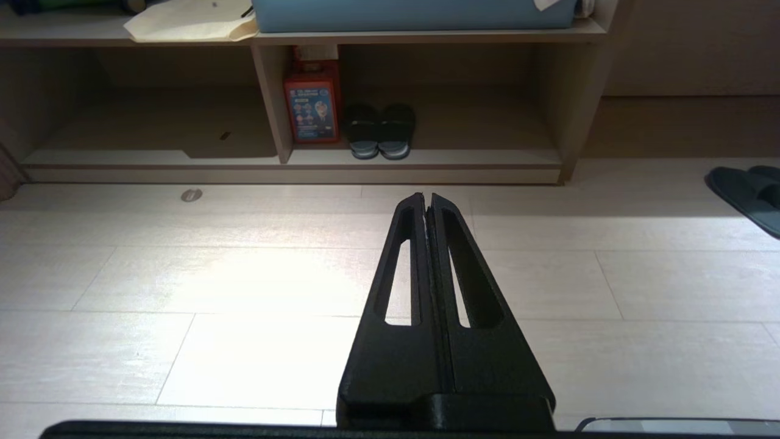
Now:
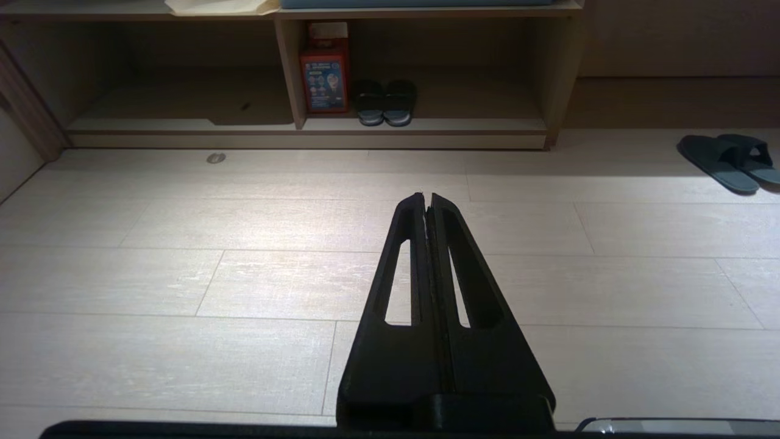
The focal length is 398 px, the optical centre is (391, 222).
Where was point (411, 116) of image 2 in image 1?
[409, 147]
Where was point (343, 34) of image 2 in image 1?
[334, 55]
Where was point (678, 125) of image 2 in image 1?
[704, 154]
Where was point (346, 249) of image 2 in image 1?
[336, 312]
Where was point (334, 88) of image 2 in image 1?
[322, 116]
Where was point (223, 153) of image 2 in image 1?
[199, 189]
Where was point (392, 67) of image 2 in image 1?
[387, 88]
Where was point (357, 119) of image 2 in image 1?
[349, 151]
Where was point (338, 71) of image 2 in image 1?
[327, 98]
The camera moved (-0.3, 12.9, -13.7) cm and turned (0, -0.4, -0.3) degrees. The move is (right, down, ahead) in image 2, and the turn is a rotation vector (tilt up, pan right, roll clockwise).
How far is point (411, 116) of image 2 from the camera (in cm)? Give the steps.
Match in image 1: (409, 147)
Lens distortion: small
Corrected for the turn = (409, 147) rotated by (0, 0.4, 0.3) degrees = (412, 147)
Shift in y = 147 - 116 = 31 px
Pixels from centre = 147 - 222 = -75 px
Depth = (focal length * move down - pixels from centre * move ahead) / shift = (398 * 12.9 - (-75) * (-13.7)) / 31 = (5134.2 - 1027.5) / 31 = 4106.7 / 31 = 132.5 cm
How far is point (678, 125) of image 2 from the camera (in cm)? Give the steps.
Match in image 1: (704, 154)
Lens distortion: small
Corrected for the turn = (704, 154) rotated by (0, 0.4, 0.3) degrees = (709, 155)
Shift in x = 709 - 678 = 31 px
Pixels from centre = 709 - 391 = 318 px
Depth = (focal length * move right - pixels from centre * move ahead) / shift = (398 * (-0.3) - 318 * (-13.7)) / 31 = (-119.4 - (-4356.6)) / 31 = 4237.2 / 31 = 136.7 cm
